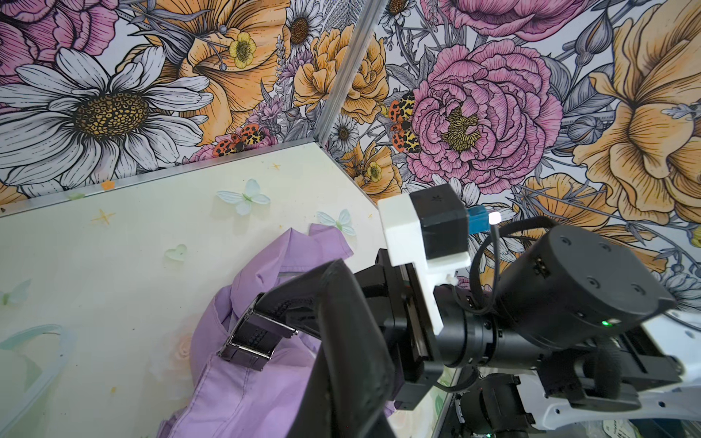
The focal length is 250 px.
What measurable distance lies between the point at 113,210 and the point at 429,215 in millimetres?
570

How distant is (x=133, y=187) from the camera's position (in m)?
0.495

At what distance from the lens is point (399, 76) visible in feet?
2.242

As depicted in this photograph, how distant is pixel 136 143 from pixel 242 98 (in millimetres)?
232

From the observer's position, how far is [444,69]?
0.609m

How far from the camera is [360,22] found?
2.202 feet

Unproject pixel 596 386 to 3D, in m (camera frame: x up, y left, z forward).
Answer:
(-0.120, -0.185, 0.180)

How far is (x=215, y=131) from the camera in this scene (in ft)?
1.955

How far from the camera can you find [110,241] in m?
0.421

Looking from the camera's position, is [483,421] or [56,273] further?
[483,421]

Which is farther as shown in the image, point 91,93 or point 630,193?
point 630,193

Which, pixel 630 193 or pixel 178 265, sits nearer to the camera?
pixel 178 265

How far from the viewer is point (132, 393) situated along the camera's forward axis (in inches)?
12.90

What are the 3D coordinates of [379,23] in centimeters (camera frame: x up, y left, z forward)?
(48.2, -10.0, 67.2)

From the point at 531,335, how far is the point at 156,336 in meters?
0.470

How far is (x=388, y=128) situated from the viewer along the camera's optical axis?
2.476 ft

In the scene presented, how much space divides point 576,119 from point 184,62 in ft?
2.487
